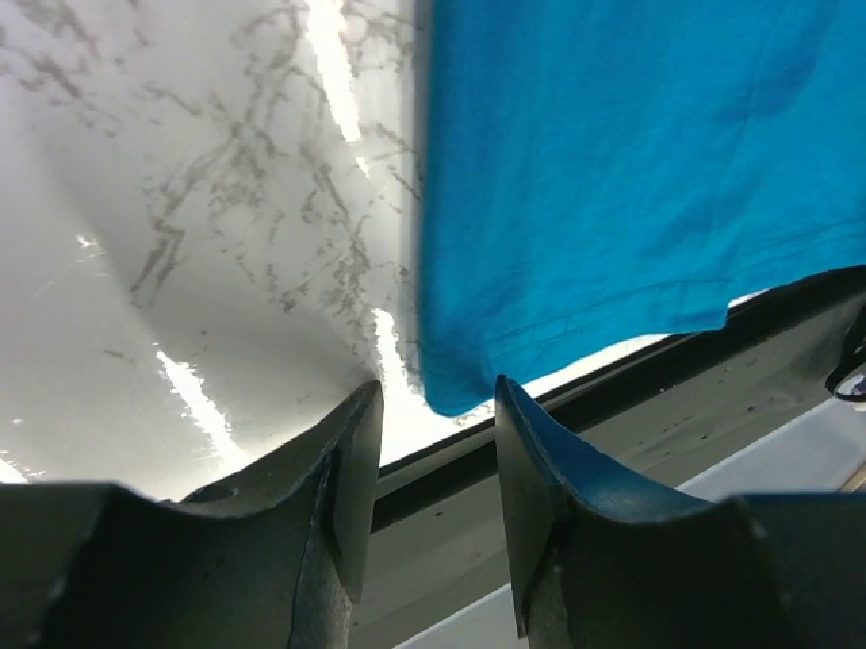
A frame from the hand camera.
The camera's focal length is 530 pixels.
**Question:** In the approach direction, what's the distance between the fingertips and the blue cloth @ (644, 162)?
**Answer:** The blue cloth @ (644, 162): 42 mm.

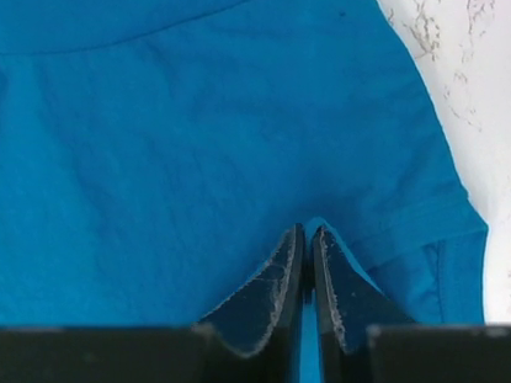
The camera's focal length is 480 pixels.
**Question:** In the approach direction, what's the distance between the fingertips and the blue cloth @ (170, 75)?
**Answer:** The blue cloth @ (170, 75): 79 mm.

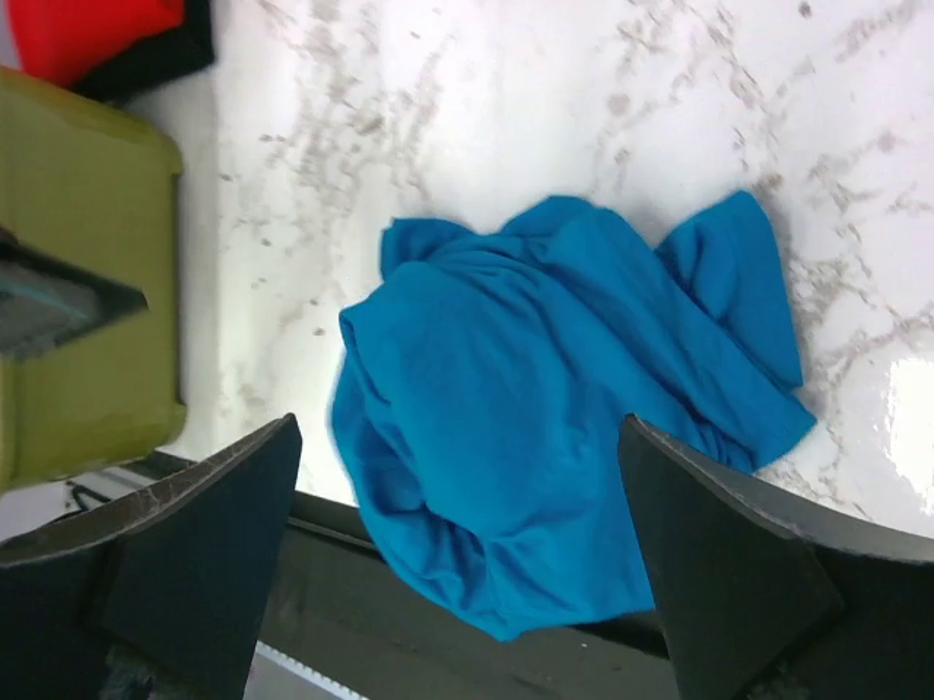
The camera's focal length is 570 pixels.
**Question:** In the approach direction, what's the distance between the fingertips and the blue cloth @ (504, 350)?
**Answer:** The blue cloth @ (504, 350): 115 mm.

